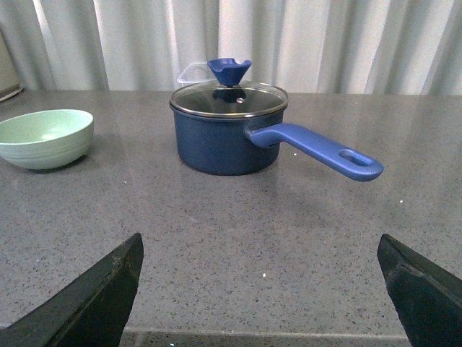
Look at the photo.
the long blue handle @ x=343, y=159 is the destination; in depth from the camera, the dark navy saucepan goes closer
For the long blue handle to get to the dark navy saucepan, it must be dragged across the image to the left.
